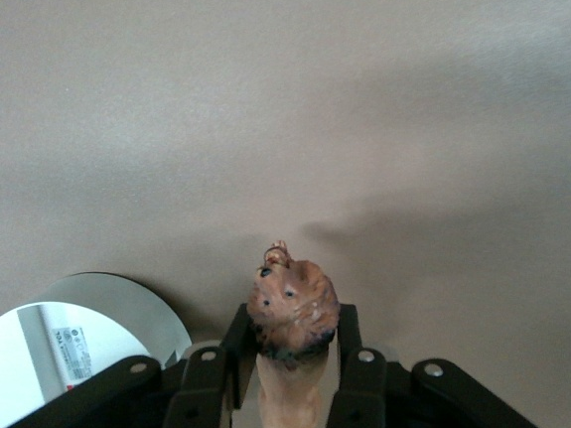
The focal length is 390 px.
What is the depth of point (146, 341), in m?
0.213
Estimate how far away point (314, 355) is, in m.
0.132
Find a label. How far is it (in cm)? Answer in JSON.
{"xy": [73, 354], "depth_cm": 21.3}
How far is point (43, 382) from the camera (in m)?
0.219
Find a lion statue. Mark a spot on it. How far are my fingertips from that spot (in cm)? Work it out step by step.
Where the fingertips would meet: at (296, 342), depth ≈ 16.4 cm
Lion statue: at (293, 303), depth ≈ 12.5 cm
Ahead = object depth - fingertip depth = 12.5 - 16.4 = -3.9 cm
Right of the fingertips ≈ 0.1 cm
Down from the fingertips ≈ -2.8 cm
Straight-line distance = √(ahead² + right² + down²) = √((-3.9)² + 0.1² + (-2.8)²) = 4.8 cm
